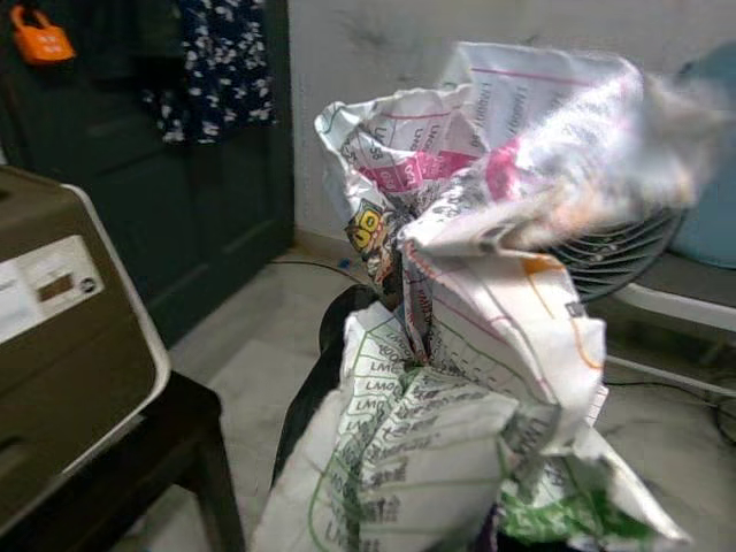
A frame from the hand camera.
Q1. Check: the wad near 484,311 nearer than 0.12 m to camera? (Y/N)
A1. Y.

Q2. How far is the spot at pixel 67,41 to the wad near 484,311? Answer in m. Number only.
A2. 0.928

Q3. I want to know how far the spot at pixel 67,41 is from the camera. Answer in m. Number only.
A3. 0.751

Q4. Which is closer: the spot at pixel 397,485, the spot at pixel 60,294?
A4. spot at pixel 397,485

Q5. Estimate the camera's range to the spot at pixel 468,431. Answer in m. Number only.
A5. 0.064

